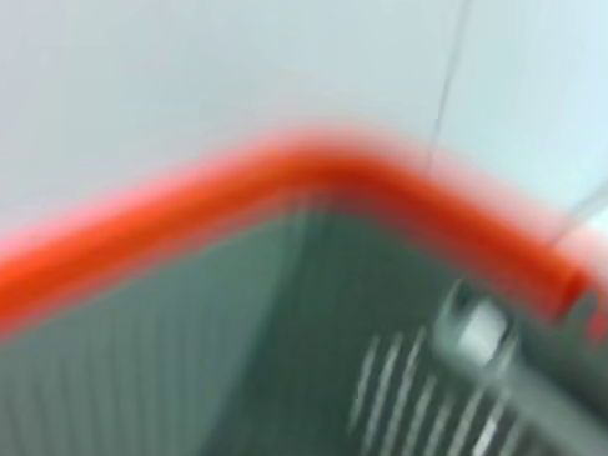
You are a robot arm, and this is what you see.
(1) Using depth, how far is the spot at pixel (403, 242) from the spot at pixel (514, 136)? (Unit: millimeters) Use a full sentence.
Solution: Measured point to point, the spot at pixel (403, 242) and the spot at pixel (514, 136) are 173 millimeters apart.
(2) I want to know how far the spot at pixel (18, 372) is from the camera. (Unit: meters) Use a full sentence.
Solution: From the lens, the spot at pixel (18, 372) is about 0.265 meters away.
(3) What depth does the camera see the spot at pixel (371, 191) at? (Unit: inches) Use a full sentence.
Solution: The distance between the lens and the spot at pixel (371, 191) is 12.7 inches.
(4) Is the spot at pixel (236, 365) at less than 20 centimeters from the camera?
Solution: no
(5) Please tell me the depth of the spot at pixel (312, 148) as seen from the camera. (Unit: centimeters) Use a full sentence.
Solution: The spot at pixel (312, 148) lies at roughly 32.6 centimeters from the camera.
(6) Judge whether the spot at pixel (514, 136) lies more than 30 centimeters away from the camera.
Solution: yes
